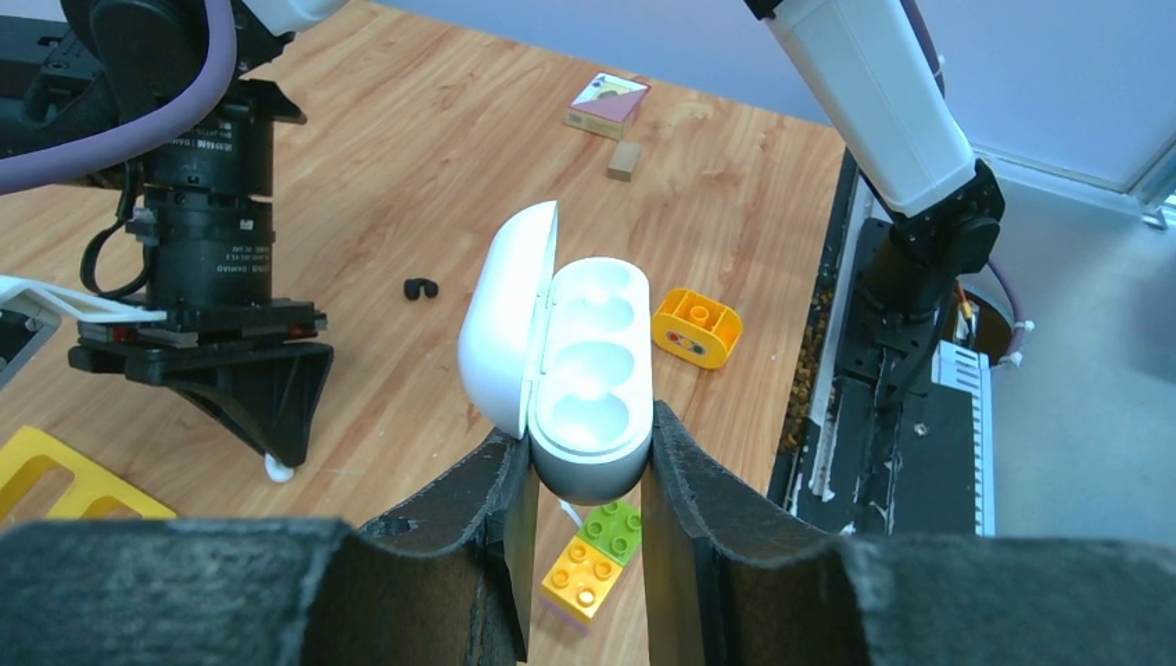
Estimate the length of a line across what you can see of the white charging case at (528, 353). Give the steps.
Real size ≈ 3.8 cm
Edges: (459, 353), (651, 353)
Size in the image = 651 − 459 = 192 px
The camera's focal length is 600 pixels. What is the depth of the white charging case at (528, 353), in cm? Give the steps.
Distance from the camera = focal length × real size ÷ size in the image = 600 × 3.8 ÷ 192 = 11.9 cm
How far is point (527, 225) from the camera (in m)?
0.127
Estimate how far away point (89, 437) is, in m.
0.379
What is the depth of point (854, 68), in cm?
30.9
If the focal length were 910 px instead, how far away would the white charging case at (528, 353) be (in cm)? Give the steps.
Distance from the camera = focal length × real size ÷ size in the image = 910 × 3.8 ÷ 192 = 18.0 cm
